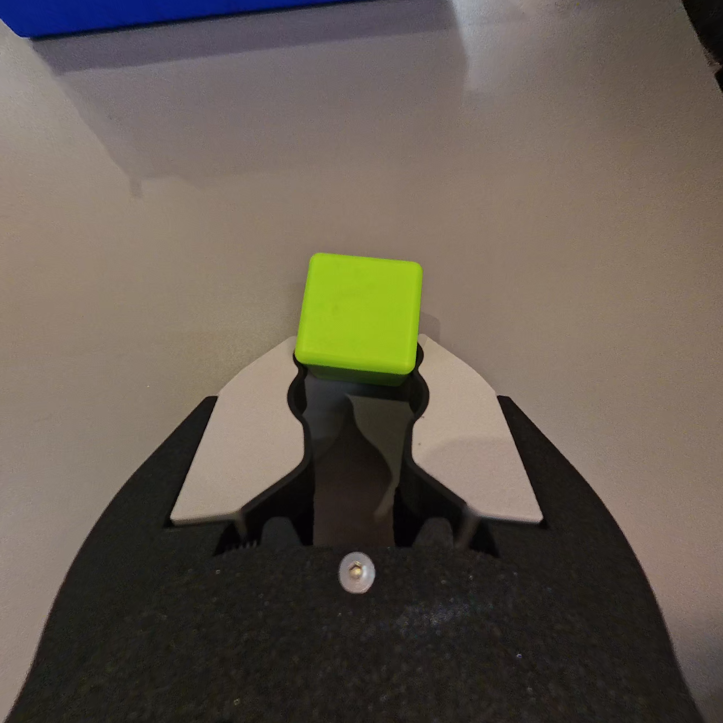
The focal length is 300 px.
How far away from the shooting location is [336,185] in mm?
164

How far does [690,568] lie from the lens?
12.4 centimetres

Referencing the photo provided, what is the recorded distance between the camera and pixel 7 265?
0.16m

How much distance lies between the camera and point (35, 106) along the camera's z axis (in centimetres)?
17.7

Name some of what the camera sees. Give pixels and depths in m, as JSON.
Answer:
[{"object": "blue bin", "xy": [117, 17], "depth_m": 0.179}, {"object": "green cube", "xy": [359, 314], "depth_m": 0.105}, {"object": "pale table", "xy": [156, 273], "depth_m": 0.155}]

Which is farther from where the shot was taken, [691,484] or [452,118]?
[452,118]

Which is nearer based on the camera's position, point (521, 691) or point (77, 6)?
point (521, 691)

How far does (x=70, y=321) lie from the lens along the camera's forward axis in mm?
150

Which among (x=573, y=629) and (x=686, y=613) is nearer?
(x=573, y=629)

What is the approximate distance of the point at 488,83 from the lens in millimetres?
176

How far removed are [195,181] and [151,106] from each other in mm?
60

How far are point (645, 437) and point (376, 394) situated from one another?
12.1cm

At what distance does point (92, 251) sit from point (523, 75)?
0.851 feet

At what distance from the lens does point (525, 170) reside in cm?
16.4

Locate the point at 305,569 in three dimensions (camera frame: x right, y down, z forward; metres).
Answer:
(-0.009, 0.034, 0.049)

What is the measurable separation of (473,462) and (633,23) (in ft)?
0.94

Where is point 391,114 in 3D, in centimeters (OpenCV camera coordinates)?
(1.7, -14.1, 17.2)

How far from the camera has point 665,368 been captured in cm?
14.1
